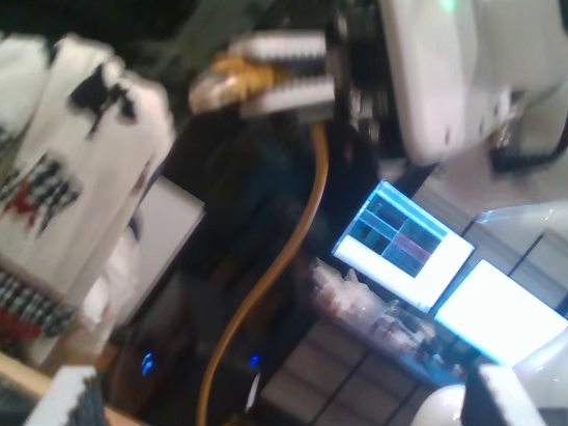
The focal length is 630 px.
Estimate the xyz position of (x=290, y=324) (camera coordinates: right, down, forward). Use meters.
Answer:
(0.028, 0.461, 2.607)

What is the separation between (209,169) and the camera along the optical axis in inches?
107.24

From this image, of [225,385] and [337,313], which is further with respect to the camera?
[337,313]

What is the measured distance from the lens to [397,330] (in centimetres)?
237.9

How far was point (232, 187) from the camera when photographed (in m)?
2.731

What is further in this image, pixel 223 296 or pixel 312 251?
pixel 312 251

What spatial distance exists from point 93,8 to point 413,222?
1.889 metres

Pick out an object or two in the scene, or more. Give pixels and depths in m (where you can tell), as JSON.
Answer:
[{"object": "plug", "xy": [206, 90]}, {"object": "white patterned sweater", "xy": [51, 167], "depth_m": 1.131}, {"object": "cable", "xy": [278, 271]}]

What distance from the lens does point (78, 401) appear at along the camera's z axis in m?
0.116

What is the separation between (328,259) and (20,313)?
5.243ft

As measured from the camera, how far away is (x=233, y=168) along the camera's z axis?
2726 millimetres

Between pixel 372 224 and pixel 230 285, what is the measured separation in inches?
26.48

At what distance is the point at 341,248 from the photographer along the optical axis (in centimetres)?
263.9

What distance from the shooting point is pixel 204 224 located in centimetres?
275.2

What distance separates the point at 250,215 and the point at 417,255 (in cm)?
73.1

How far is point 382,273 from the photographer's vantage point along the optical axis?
2.656m

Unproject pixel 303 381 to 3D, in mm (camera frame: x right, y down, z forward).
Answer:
(90, 788, 2957)

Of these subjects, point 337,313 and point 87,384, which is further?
point 337,313
